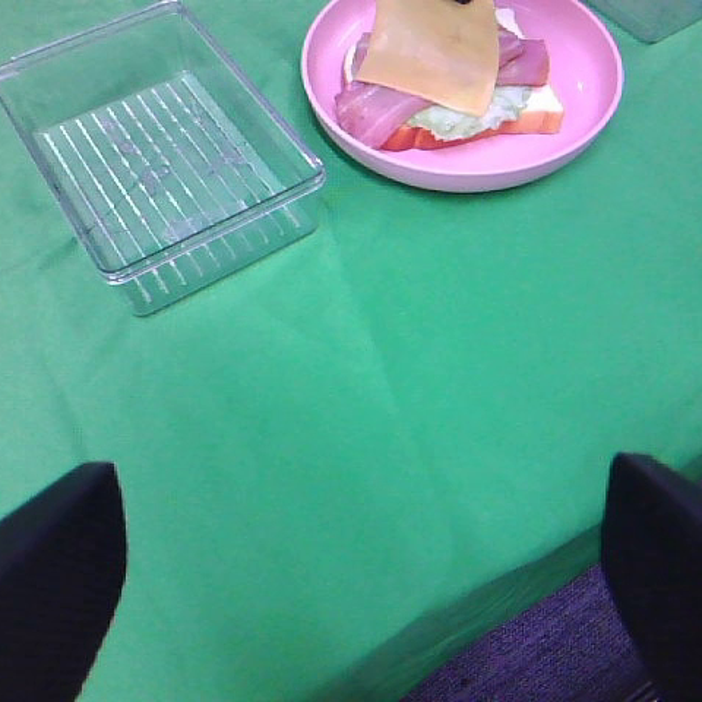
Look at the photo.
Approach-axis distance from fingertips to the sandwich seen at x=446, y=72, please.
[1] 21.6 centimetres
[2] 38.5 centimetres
2
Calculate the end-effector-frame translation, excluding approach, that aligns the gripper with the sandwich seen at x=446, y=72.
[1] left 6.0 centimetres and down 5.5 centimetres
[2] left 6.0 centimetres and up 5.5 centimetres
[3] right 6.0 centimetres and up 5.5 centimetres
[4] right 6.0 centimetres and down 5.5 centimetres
3
